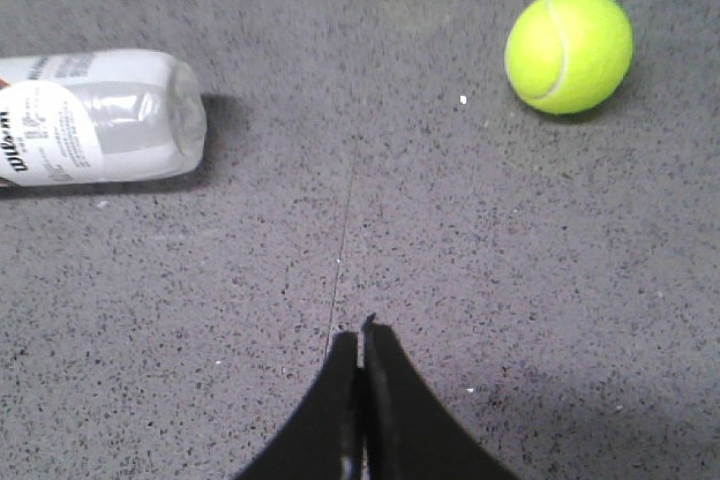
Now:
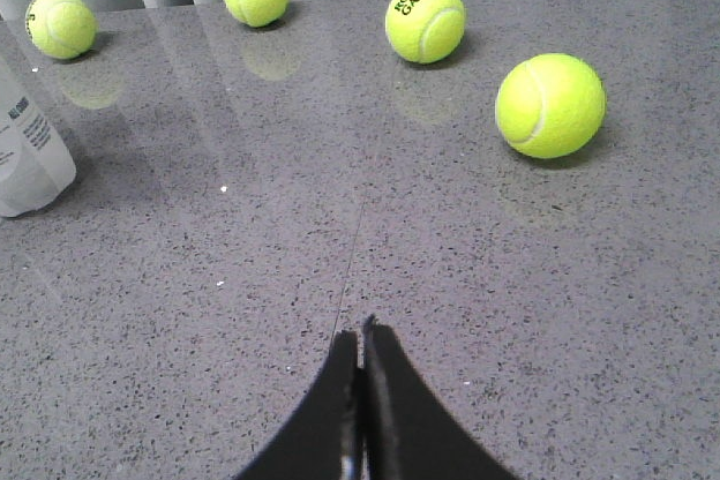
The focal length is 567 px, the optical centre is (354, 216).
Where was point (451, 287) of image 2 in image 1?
[453, 276]
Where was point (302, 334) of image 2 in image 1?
[296, 329]
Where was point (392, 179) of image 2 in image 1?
[385, 131]
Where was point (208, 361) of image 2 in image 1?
[197, 360]
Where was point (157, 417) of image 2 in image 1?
[150, 424]
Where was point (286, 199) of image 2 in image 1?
[266, 153]
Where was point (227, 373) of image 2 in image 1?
[220, 374]
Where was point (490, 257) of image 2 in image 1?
[495, 239]
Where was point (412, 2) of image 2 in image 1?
out of view
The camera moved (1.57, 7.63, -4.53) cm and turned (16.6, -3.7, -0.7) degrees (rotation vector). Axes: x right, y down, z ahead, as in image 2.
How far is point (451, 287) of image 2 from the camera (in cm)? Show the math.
Same point in image 1: (453, 276)
Lens distortion: small
With the camera's turn undone = (453, 276) rotated by (-16.6, 3.7, 0.7) degrees = (499, 456)
Shift in y = 456 − 287 = 169 px
Pixels from centre = 456 − 216 = 240 px
Depth = (focal length × move down − pixels from centre × move ahead) ÷ shift = (567 × 7.63 − 240 × (-4.53)) ÷ 169 = (4326.21 − (-1087.2)) ÷ 169 = 5413.41 ÷ 169 = 32.0 cm
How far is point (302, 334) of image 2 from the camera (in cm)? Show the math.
Same point in image 1: (296, 329)
Lens distortion: small
With the camera's turn undone = (296, 329) rotated by (-16.6, 3.7, 0.7) degrees = (326, 514)
Shift in y = 514 − 334 = 180 px
Pixels from centre = 514 − 216 = 298 px
Depth = (focal length × move down − pixels from centre × move ahead) ÷ shift = (567 × 7.63 − 298 × (-4.53)) ÷ 180 = (4326.21 − (-1349.94)) ÷ 180 = 5676.15 ÷ 180 = 31.5 cm
